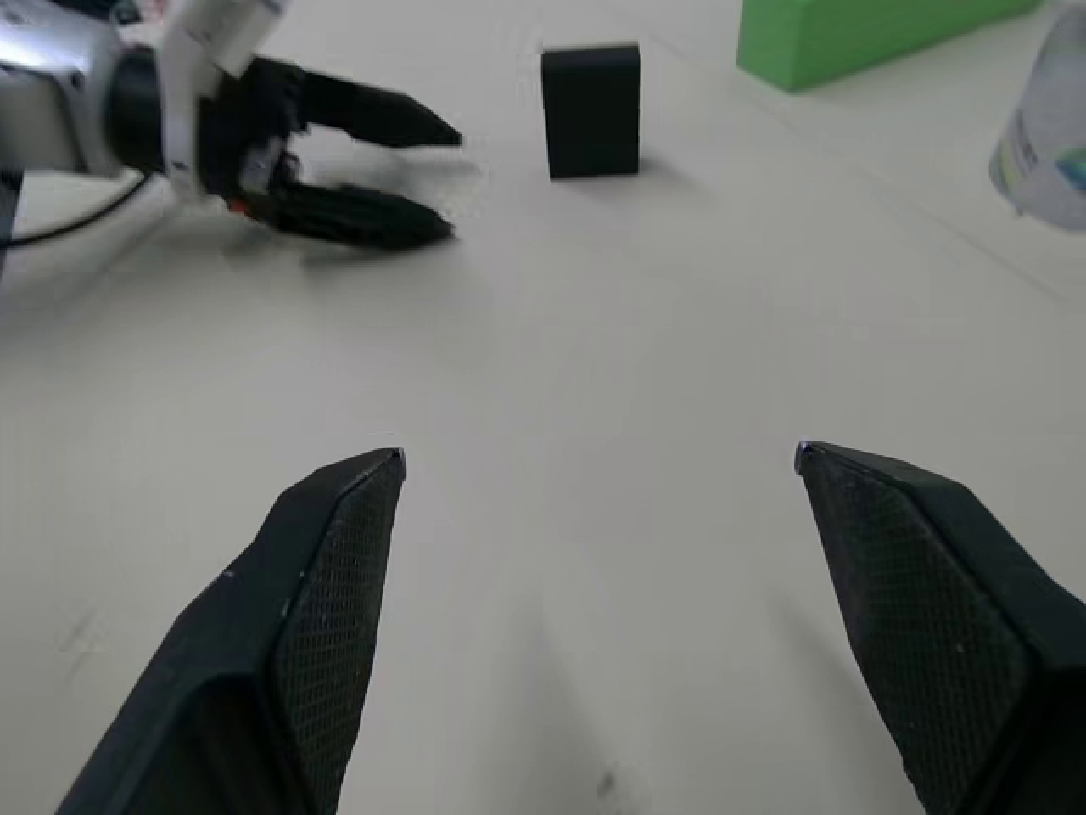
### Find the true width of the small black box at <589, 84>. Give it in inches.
Around 1.7 in.

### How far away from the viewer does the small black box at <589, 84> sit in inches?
Around 12.0 in.

